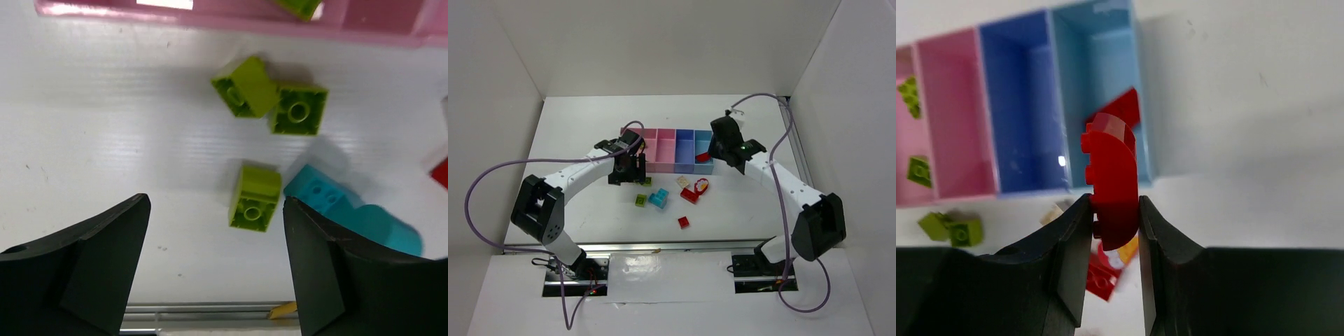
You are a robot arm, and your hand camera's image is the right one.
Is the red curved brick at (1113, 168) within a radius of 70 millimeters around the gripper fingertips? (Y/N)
Y
